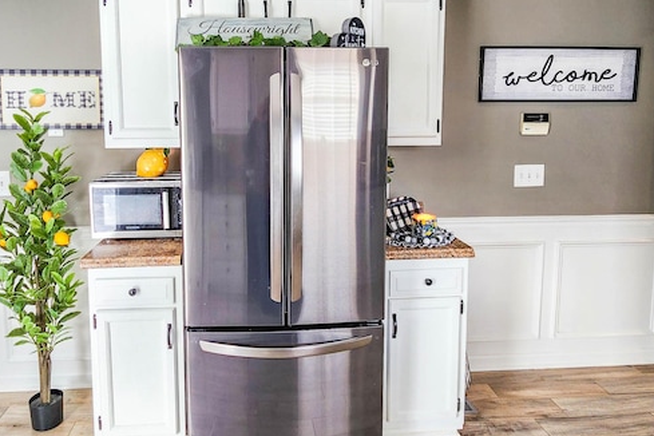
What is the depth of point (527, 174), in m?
2.947
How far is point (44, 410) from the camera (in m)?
2.459
